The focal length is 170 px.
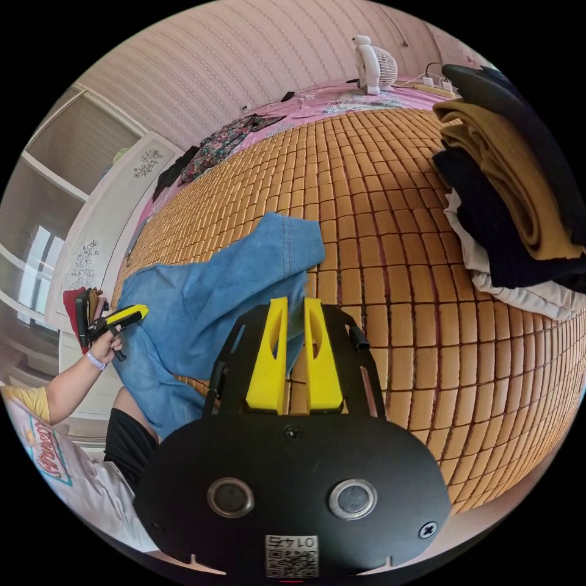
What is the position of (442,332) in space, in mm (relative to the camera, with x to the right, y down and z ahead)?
(138, 31, 119)

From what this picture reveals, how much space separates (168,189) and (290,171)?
1190 millimetres

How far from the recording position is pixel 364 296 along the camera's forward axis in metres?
0.16

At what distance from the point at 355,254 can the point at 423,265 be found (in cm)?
7.4

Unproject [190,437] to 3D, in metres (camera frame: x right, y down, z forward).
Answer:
(-0.034, 0.046, 0.039)

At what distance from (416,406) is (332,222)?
226 millimetres

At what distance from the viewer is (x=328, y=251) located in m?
0.20

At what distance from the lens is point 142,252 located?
604mm

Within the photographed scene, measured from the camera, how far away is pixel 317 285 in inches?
7.39

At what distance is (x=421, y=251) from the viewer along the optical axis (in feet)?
0.48

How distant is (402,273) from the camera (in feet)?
0.49

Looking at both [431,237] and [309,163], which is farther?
[309,163]

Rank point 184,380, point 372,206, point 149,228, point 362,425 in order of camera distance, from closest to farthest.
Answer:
point 362,425, point 372,206, point 184,380, point 149,228

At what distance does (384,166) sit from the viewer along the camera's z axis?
199 mm

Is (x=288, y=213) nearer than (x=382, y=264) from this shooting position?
No

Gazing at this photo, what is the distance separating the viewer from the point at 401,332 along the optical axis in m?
0.14

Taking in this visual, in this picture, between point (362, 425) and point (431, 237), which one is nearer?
point (362, 425)

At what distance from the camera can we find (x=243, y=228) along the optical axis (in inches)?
11.26

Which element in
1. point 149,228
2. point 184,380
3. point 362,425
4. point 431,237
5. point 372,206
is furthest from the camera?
point 149,228

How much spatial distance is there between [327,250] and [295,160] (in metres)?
0.26

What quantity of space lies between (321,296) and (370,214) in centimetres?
12.1

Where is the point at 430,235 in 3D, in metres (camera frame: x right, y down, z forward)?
(0.153, -0.070, 0.146)

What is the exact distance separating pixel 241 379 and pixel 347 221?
207 mm
